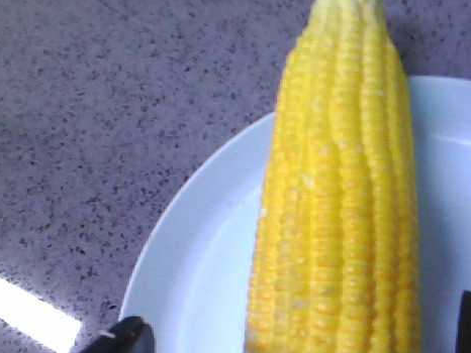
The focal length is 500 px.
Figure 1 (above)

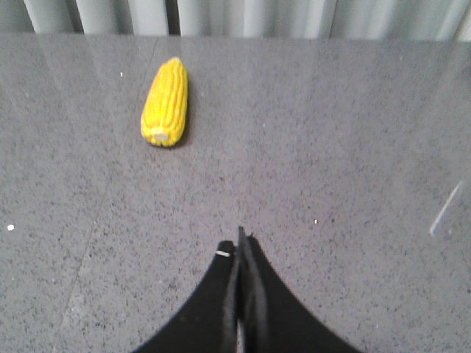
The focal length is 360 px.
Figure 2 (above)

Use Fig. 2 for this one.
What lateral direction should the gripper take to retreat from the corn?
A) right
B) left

A

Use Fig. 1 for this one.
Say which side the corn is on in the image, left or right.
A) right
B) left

A

